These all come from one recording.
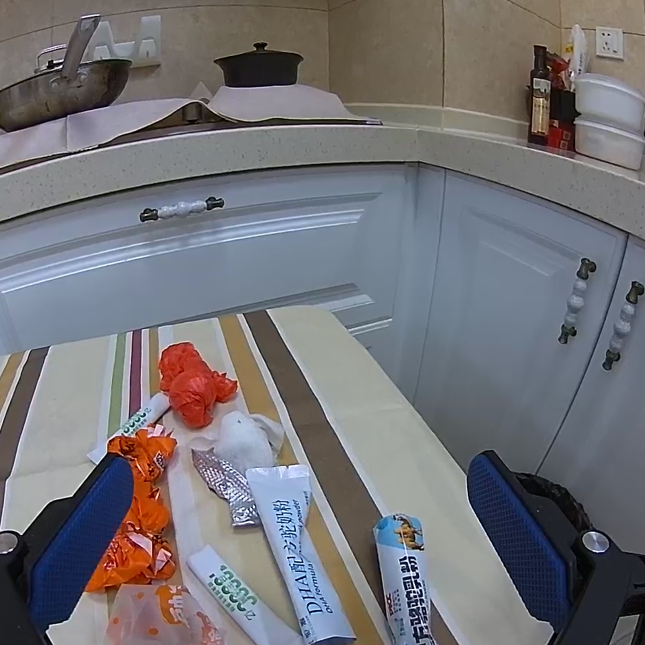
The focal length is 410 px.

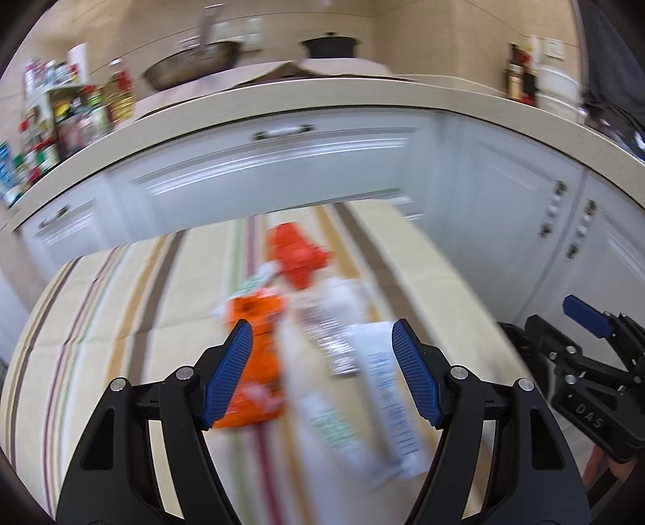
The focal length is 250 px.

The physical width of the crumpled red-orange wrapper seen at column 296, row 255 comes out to 5 centimetres.
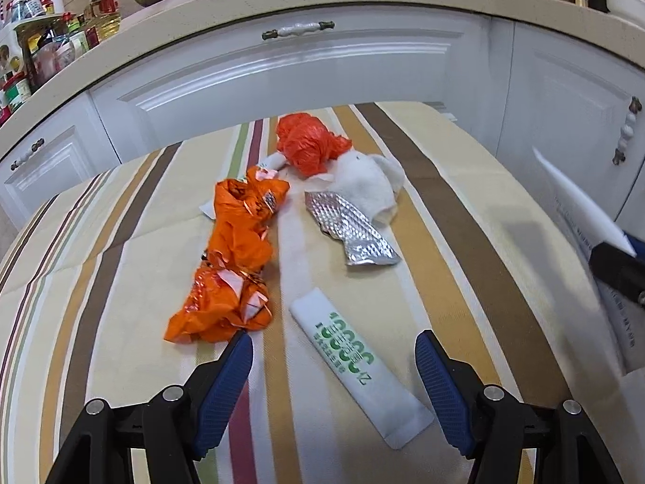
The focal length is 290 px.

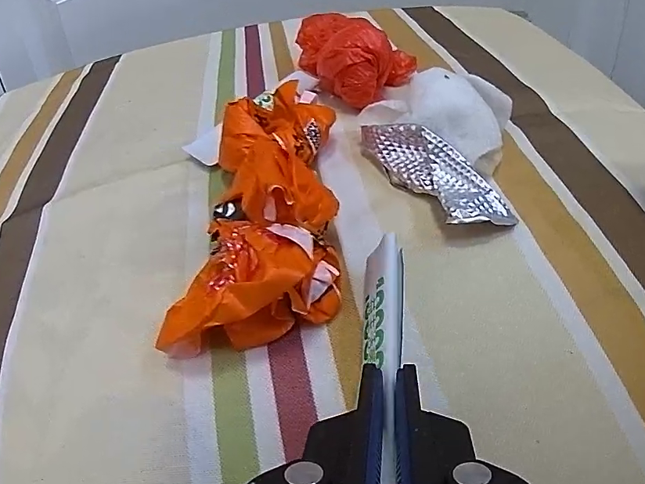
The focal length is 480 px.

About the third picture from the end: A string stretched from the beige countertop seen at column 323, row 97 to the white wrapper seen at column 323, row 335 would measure 43 centimetres.
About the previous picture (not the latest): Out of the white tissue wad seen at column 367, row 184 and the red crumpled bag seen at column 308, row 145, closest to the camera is the white tissue wad.
